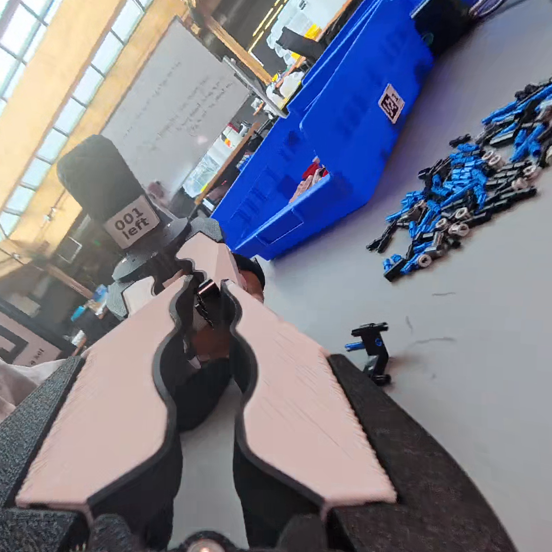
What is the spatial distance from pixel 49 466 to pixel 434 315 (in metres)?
0.208

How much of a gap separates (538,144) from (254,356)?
24.5 centimetres

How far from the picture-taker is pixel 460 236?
258mm

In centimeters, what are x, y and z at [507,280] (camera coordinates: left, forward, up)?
(-10.7, 20.5, -0.5)

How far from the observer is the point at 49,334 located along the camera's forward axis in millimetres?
746

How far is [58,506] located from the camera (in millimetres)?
53

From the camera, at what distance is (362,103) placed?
1.414 ft

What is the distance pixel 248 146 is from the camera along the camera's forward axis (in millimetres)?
3187

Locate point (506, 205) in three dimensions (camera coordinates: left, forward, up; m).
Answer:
(-0.123, 0.241, 0.036)

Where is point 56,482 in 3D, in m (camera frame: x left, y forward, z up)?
(0.038, 0.056, -0.036)

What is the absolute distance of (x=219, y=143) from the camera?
2944 mm

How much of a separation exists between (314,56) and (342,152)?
3.537 m

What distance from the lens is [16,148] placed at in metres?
4.633

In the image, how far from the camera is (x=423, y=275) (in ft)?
0.847

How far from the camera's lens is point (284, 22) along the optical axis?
16.217 ft
